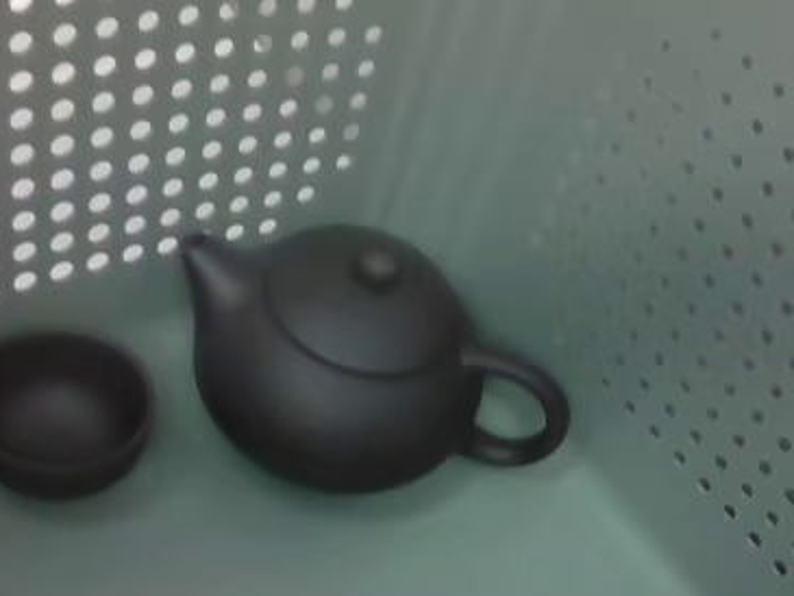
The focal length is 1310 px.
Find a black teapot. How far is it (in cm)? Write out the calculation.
Location: (349, 373)
Endpoints: (193, 367), (506, 351)
Span in pixels = sqrt((506 - 193)^2 + (367 - 351)^2) = 313 px
Physical span ≈ 8.2 cm
Depth = focal length * physical span / span in pixels = 1310 * 8.2 / 313 = 34.3 cm
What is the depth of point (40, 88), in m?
0.290
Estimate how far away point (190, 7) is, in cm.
29.6
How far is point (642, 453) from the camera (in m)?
0.362
